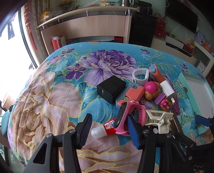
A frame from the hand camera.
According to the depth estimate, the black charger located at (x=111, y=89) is 156 mm from the camera.
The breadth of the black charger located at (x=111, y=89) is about 43 mm.
